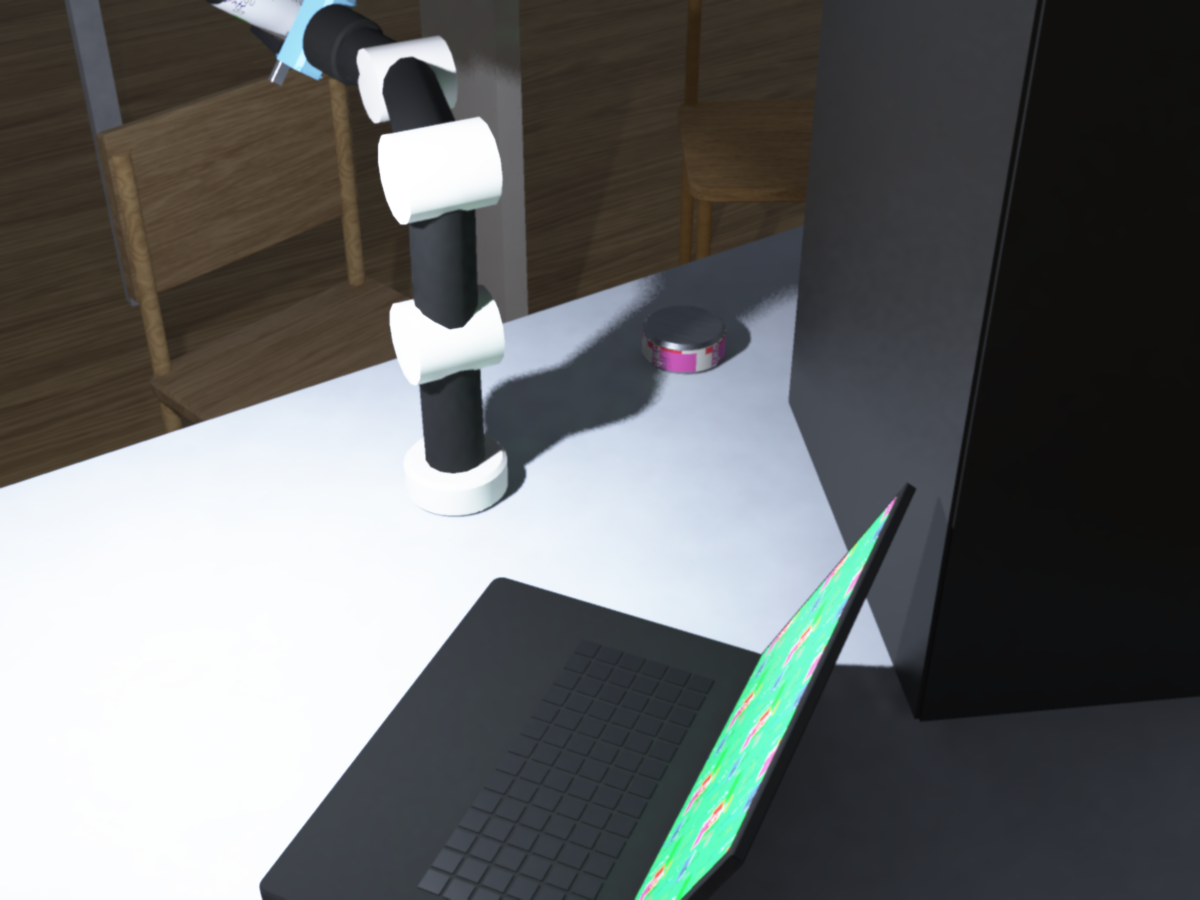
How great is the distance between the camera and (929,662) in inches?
44.38

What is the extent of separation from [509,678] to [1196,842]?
0.506m

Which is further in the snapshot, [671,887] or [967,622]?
[967,622]

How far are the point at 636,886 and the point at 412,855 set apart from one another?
15.4 centimetres

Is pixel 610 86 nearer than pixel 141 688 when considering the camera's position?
No

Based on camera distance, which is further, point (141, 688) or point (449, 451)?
point (449, 451)

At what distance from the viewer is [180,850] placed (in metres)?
1.061

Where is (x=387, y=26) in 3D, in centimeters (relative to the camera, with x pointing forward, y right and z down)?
(480.2, -66.4, -132.3)

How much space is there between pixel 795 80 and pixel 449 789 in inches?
144.61

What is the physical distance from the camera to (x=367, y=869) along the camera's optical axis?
103.3 cm

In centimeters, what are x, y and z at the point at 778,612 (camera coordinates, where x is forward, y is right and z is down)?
(126.1, 14.6, 13.3)

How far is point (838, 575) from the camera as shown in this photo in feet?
3.540

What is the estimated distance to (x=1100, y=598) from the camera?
1108 mm

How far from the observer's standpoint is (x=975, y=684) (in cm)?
114.4

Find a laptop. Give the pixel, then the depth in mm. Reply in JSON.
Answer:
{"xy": [577, 753], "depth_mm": 1118}

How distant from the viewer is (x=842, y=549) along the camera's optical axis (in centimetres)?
132.7

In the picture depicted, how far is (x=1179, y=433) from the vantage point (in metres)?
1.027

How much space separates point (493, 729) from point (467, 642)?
9.7cm
